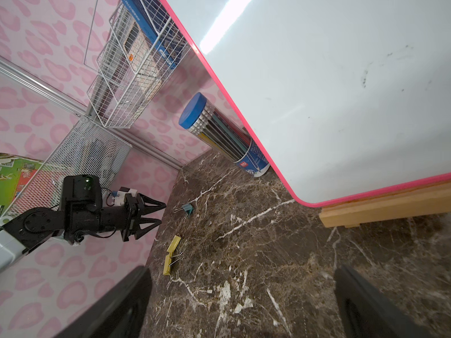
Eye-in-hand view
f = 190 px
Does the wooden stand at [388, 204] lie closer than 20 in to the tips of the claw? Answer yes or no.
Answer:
Yes
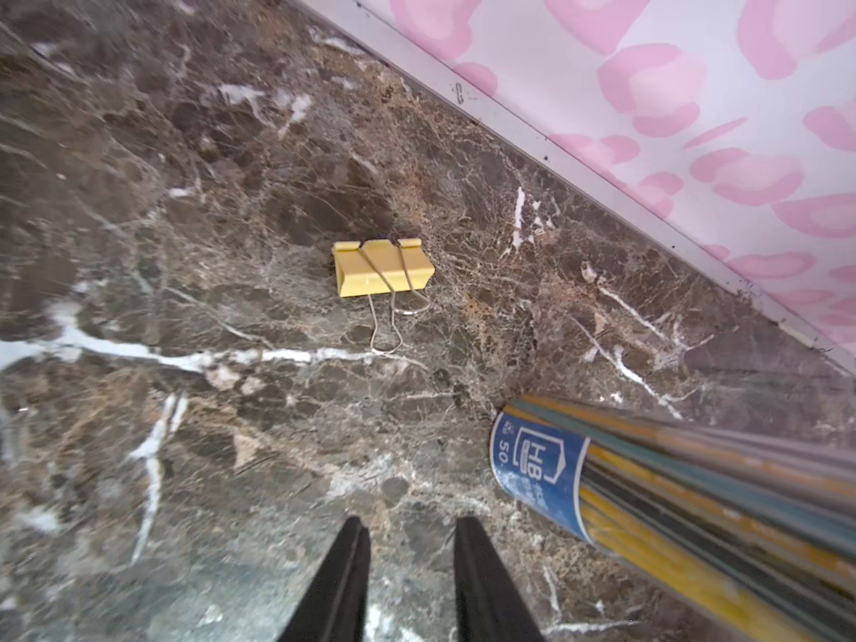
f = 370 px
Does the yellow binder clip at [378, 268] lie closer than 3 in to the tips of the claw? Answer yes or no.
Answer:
No
